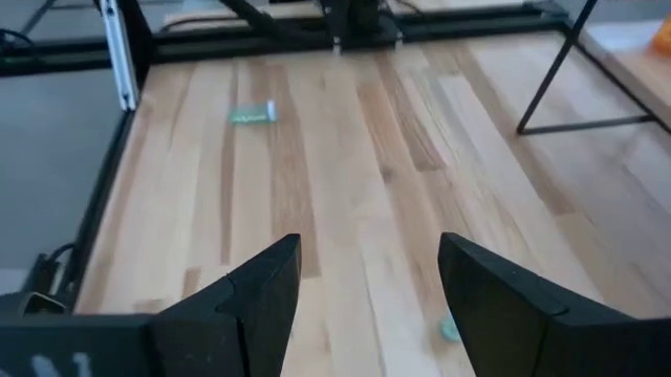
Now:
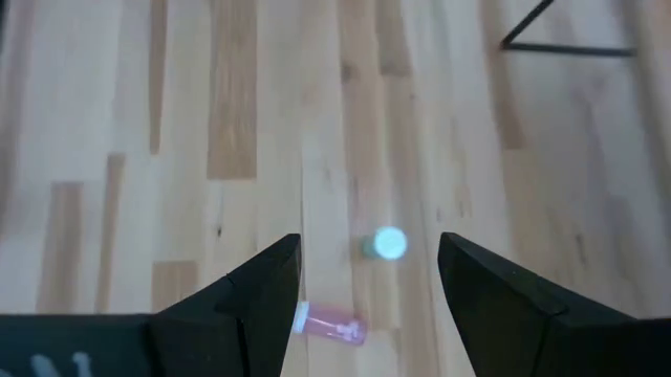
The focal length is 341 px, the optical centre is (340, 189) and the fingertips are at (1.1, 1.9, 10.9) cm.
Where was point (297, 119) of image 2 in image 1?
[351, 219]
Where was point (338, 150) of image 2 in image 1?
[394, 239]
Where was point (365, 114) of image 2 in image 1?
[412, 205]
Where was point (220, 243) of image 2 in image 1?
[294, 344]
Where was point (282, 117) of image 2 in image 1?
[338, 219]
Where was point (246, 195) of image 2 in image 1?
[315, 293]
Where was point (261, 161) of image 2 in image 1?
[324, 260]
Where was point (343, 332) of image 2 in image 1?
out of view
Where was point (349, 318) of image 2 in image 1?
out of view
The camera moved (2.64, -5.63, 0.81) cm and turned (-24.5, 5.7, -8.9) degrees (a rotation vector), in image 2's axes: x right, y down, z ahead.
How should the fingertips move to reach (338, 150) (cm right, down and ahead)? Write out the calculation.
Same point in image 1: (394, 239)
Lens distortion: small
Without the rotation = (394, 239) rotated by (24.5, -5.7, 8.9) degrees = (363, 96)
Shift in y = 96 - 150 = -54 px
Pixels from centre = 96 - 189 = -93 px
Depth = (focal length * move down - pixels from centre * move ahead) / shift = (341 * (-5.63) - (-93) * 0.81) / (-54) = (-1919.83 - (-75.33)) / (-54) = -1844.5 / (-54) = 34.2 cm
Right of the camera = (x - centre x) * depth / focal length = (338 - 340) * 34.2 / 341 = -0.2 cm
Down from the camera = (y - centre y) * depth / focal length = (150 - 189) * 34.2 / 341 = -3.9 cm
From the fingertips = (right, down, depth) - fingertips = (-0.2, -3.9, 34.2) - (1.1, 1.9, 10.9) = (-1.3, -5.8, 23.3) cm
If I closed now, would that point be between the fingertips? no
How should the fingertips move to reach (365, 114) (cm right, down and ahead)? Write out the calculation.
Same point in image 1: (412, 205)
Lens distortion: small
Without the rotation = (412, 205) rotated by (24.5, -5.7, 8.9) degrees = (389, 63)
Shift in y = 63 - 114 = -51 px
Pixels from centre = 63 - 189 = -126 px
Depth = (focal length * move down - pixels from centre * move ahead) / shift = (341 * (-5.63) - (-126) * 0.81) / (-51) = (-1919.83 - (-102.06)) / (-51) = -1817.77 / (-51) = 35.6 cm
Right of the camera = (x - centre x) * depth / focal length = (365 - 340) * 35.6 / 341 = 2.6 cm
Down from the camera = (y - centre y) * depth / focal length = (114 - 189) * 35.6 / 341 = -7.8 cm
From the fingertips = (right, down, depth) - fingertips = (2.6, -7.8, 35.6) - (1.1, 1.9, 10.9) = (1.5, -9.7, 24.7) cm
If I closed now, would that point be between the fingertips? no
